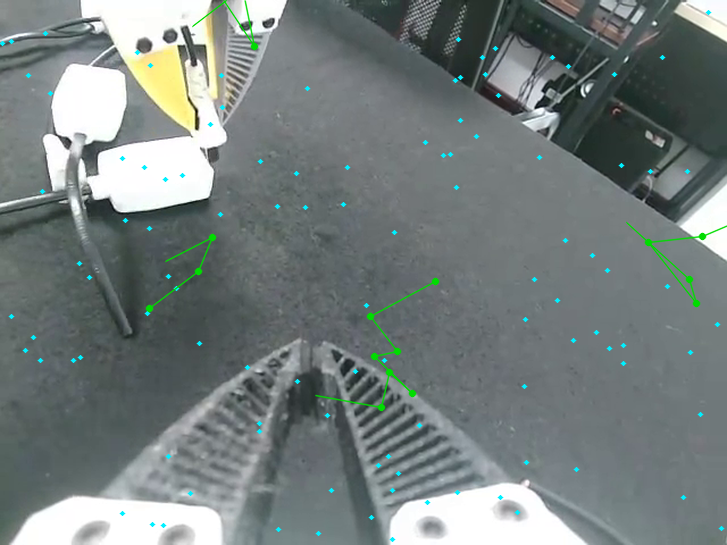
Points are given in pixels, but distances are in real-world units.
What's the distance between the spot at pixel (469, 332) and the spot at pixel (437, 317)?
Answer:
~0.7in
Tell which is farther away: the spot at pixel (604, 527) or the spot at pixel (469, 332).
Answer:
the spot at pixel (469, 332)
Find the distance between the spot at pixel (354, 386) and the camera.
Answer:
~4.5in
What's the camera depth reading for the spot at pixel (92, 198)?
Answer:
~9.9in
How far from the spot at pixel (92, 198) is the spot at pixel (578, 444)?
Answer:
~10.2in
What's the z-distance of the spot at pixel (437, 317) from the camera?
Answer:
~10.5in
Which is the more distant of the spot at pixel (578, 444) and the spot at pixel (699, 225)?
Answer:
the spot at pixel (699, 225)
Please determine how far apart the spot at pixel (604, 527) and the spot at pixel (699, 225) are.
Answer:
~71.3in
